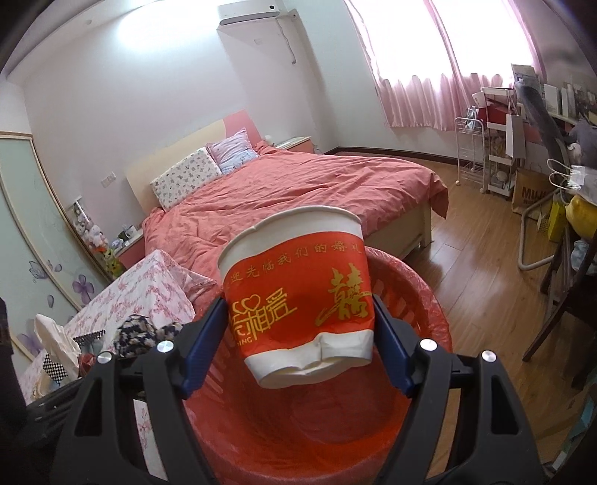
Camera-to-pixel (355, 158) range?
around 125.3 centimeters
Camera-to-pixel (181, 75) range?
around 175.0 centimeters
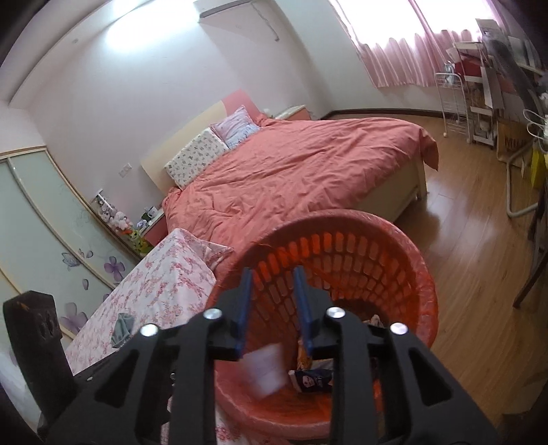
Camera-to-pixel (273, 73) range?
around 229.5 centimeters
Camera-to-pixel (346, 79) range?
around 212.8 centimeters
